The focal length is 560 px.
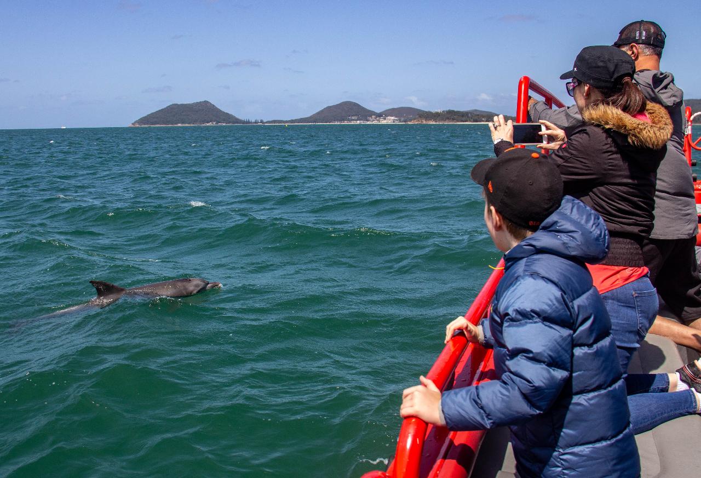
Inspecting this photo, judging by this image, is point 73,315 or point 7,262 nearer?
point 73,315

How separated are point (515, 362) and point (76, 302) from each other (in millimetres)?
9869

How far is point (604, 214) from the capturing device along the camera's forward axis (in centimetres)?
300

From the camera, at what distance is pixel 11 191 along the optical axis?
23797mm

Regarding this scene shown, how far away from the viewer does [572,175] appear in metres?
2.95

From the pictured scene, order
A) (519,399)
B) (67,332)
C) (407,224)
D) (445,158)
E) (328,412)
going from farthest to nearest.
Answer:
(445,158) → (407,224) → (67,332) → (328,412) → (519,399)

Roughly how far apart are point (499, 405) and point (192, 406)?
16.3 feet

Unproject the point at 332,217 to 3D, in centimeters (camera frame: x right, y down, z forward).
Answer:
(-54, -63, 1653)

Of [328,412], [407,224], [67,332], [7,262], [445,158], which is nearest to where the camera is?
[328,412]

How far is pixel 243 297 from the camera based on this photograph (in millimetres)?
9828

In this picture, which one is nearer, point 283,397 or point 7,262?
point 283,397

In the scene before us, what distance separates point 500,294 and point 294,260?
1021cm

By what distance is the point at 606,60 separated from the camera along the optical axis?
2859 millimetres

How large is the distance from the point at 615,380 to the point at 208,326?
7.30m

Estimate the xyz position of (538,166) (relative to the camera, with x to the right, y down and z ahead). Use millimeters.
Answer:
(759, -294, 2256)

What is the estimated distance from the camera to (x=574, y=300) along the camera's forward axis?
207 centimetres

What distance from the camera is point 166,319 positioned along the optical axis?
8.99 metres

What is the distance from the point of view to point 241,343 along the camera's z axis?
7922mm

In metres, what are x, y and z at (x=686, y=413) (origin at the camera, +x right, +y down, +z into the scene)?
(1.92, 0.99, 3.18)

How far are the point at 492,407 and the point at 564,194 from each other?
5.01ft

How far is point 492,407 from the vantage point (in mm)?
2074

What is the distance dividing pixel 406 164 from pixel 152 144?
4664 cm

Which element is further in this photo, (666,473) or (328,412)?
(328,412)
